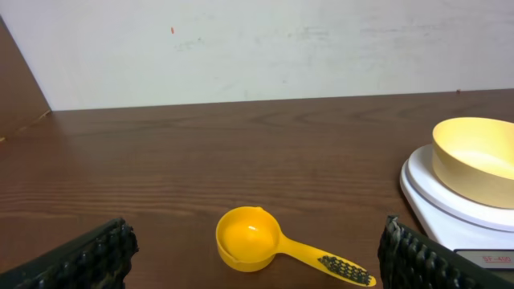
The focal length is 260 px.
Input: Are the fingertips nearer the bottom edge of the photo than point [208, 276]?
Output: No.
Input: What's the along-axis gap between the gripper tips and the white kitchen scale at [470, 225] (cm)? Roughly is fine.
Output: 12 cm.
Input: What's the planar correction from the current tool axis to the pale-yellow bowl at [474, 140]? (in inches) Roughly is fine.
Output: Right: 10 in, down: 2 in.
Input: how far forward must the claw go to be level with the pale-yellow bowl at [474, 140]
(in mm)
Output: 205 mm.
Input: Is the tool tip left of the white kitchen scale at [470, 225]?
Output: Yes.
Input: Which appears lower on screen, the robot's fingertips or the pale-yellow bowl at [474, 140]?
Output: The robot's fingertips.
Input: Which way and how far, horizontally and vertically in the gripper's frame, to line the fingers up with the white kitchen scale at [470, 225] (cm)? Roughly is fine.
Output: Right: 21 cm, down: 11 cm.
